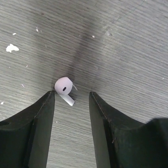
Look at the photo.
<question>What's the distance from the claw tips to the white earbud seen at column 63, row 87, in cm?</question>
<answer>1.2</answer>
